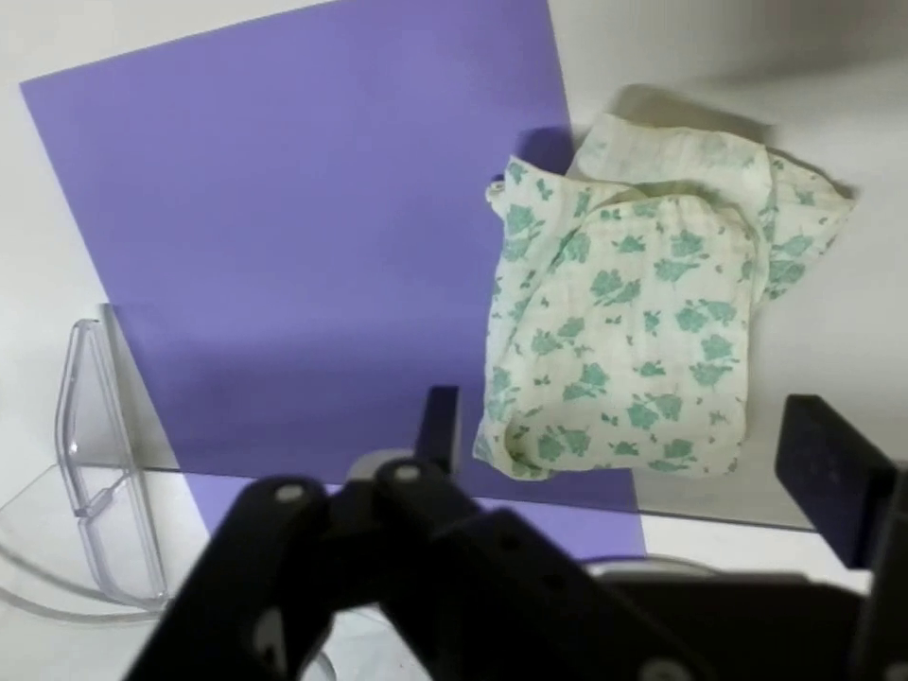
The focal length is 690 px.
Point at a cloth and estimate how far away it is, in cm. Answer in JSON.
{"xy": [634, 341], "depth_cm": 32.7}
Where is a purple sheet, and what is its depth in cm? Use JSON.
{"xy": [294, 236], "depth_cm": 35.6}
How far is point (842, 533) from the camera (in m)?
0.14
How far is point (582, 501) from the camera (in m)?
0.40
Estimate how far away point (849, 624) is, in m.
0.09
